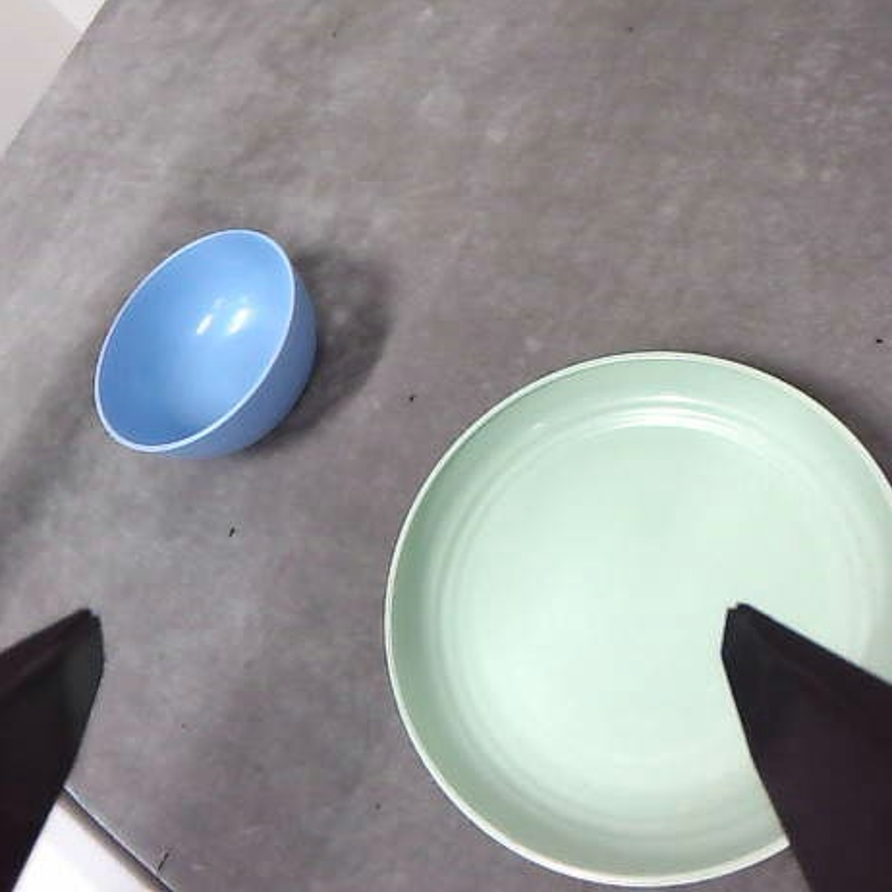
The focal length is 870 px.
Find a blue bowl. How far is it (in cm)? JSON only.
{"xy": [207, 356], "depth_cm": 52.2}
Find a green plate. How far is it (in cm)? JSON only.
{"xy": [640, 495], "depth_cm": 36.2}
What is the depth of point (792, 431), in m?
0.330
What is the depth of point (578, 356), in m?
0.411
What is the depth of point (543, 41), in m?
0.517
